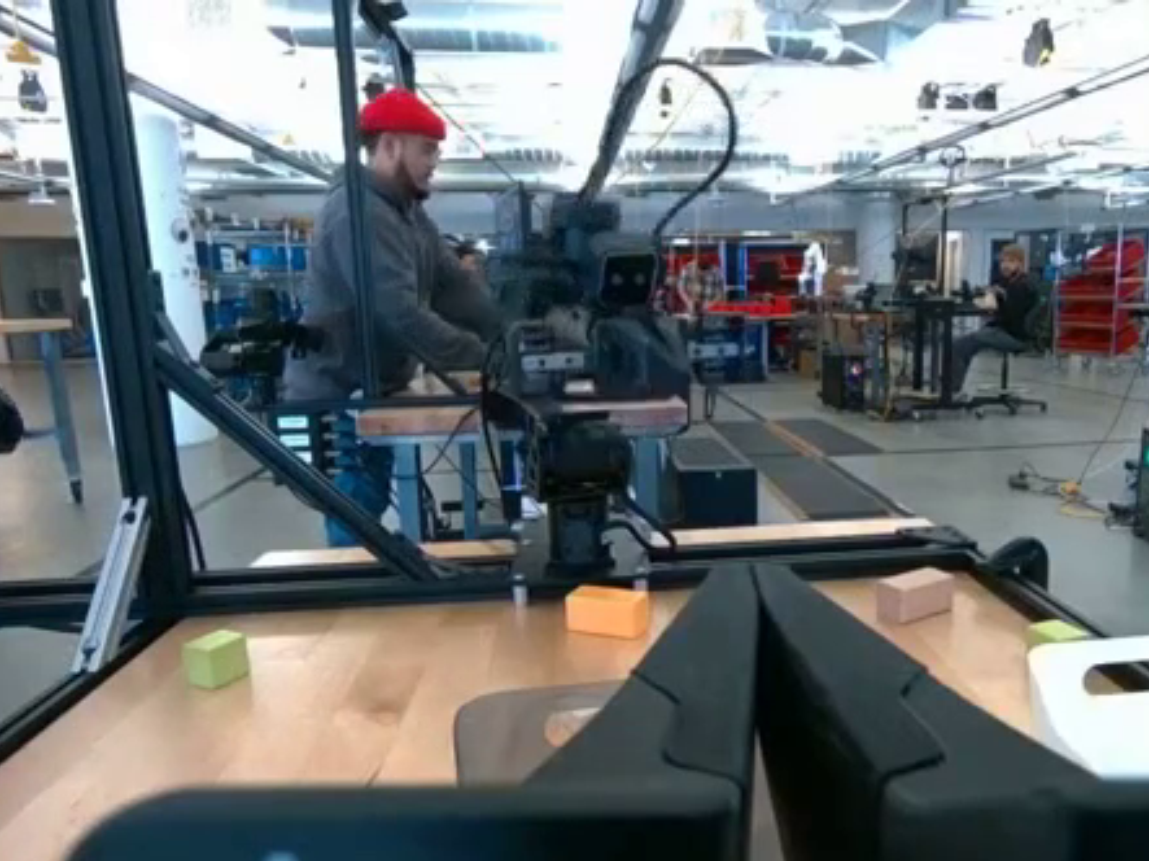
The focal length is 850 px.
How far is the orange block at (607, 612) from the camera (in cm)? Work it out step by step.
Real span ≈ 6.9 cm
Opposite edges: (566, 612), (649, 612)
Span in pixels = 649 - 566 = 83 px
Distance from the camera = focal length × real span / span in pixels = 850 × 6.9 / 83 = 70.7 cm
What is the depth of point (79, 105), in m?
0.651
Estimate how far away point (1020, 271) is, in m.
5.234
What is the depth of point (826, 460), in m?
4.324
